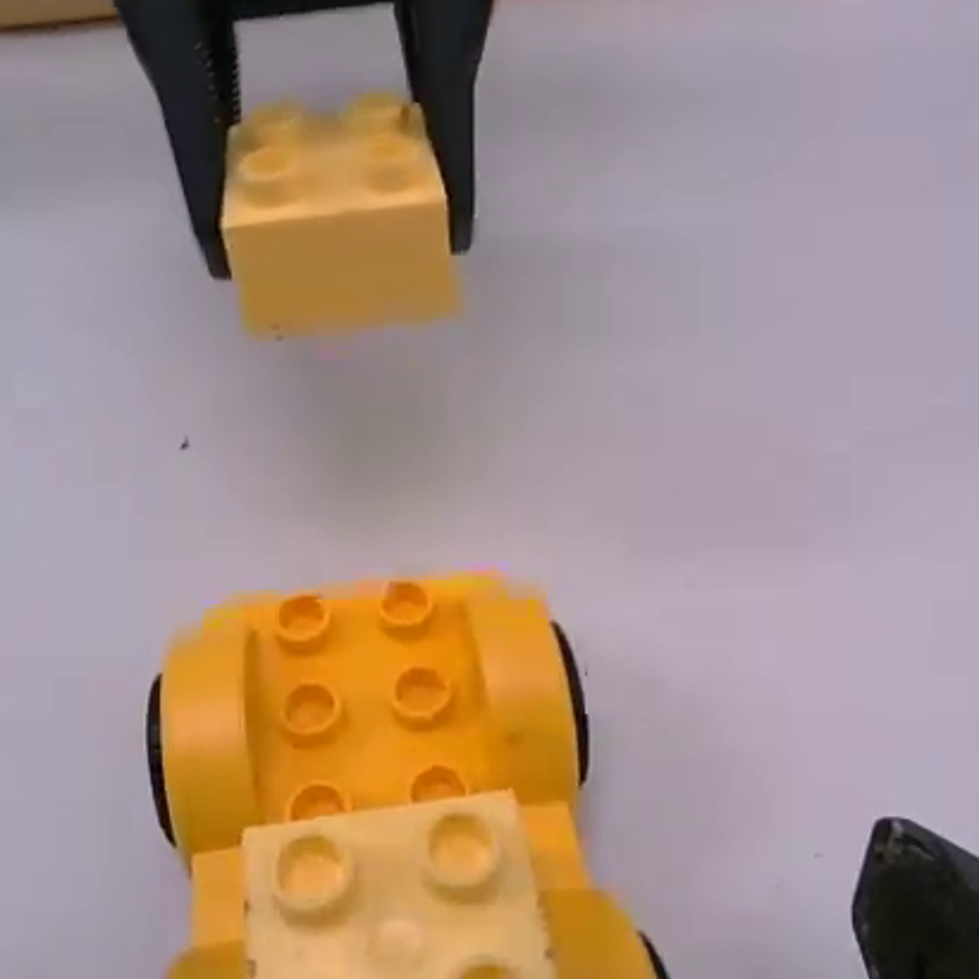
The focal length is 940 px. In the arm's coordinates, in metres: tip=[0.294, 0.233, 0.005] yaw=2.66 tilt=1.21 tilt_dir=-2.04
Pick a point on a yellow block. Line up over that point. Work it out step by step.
Yellow block: pixel (364, 696)
Spot straight below the gripper: (405, 896)
Offset right in the picture ~ -0.007 m
Offset up in the picture ~ 0.037 m
Picture right, in the arm's axes = (cos(yaw), sin(yaw)) = (cos(2.66), sin(2.66)) = (-0.886, 0.463)
Picture up, in the arm's axes = (-sin(yaw), cos(yaw)) = (-0.463, -0.886)
Move = offset right * picture right + offset up * picture up = -0.007 * (-0.886, 0.463) + 0.037 * (-0.463, -0.886) = (-0.011, -0.036) m
New position = tip + move = (0.294, 0.233) + (-0.011, -0.036) = (0.283, 0.197) m
Length of the move = sqrt((-0.011)**2 + (-0.036)**2) = 0.038 m
Lined up before the move (within 0.02 m)? 0.038 >= 0.02, so no
